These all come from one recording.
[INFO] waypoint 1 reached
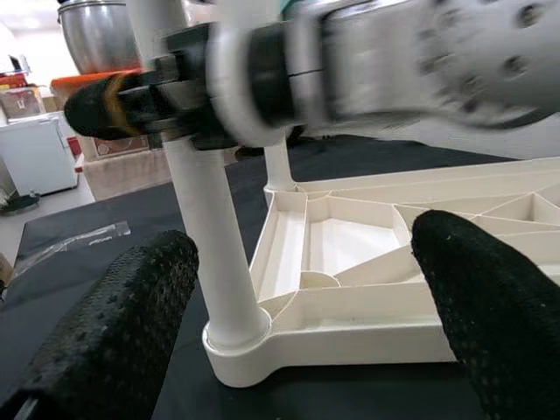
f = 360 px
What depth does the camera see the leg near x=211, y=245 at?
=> 22.1 cm
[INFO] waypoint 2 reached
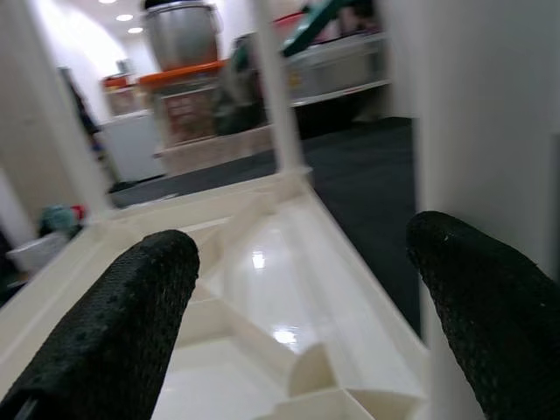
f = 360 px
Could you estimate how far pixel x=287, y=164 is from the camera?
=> 61.1 cm
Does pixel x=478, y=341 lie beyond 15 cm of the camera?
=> No
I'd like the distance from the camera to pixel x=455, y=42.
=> 8.8 cm
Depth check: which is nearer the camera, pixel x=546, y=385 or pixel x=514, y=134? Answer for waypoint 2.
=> Pixel x=546, y=385
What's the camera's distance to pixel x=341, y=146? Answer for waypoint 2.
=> 84.1 cm
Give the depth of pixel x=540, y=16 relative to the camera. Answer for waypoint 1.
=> 10.7 cm
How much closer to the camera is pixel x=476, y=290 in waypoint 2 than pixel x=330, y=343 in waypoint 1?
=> 17.7 cm
